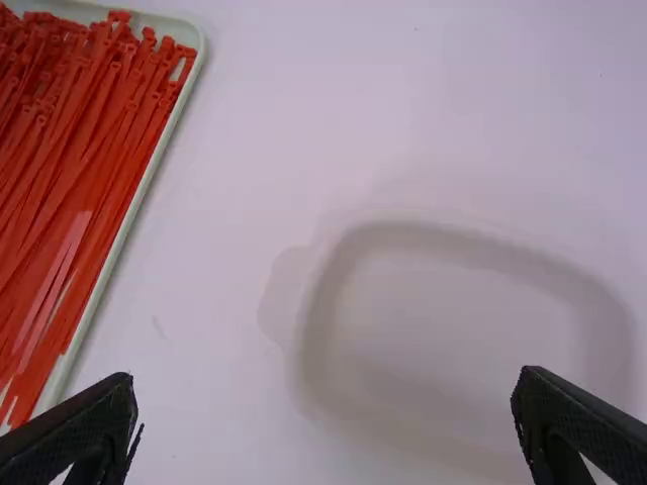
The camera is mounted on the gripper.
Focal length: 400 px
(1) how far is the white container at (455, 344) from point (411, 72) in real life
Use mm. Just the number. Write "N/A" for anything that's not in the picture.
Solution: 214
